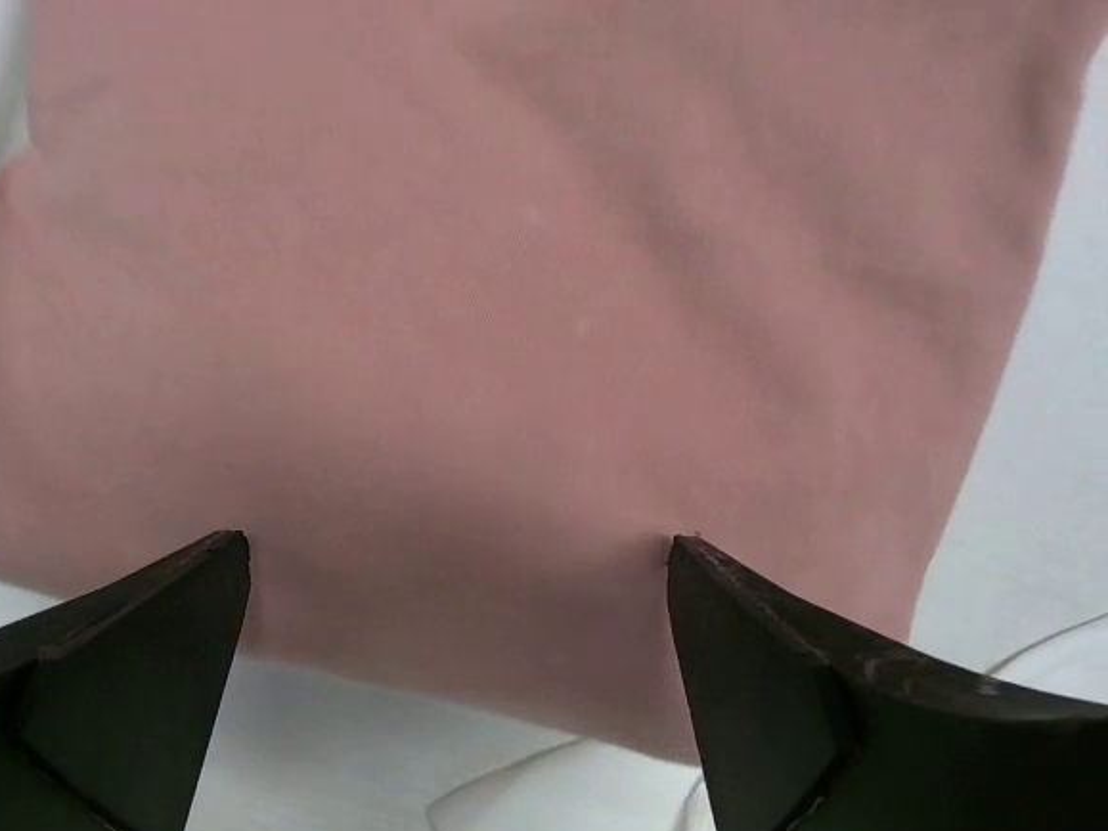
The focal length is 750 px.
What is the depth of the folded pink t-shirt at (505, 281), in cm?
16.6
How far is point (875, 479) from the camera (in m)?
0.154
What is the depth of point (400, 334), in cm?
15.9
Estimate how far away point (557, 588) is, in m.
0.158
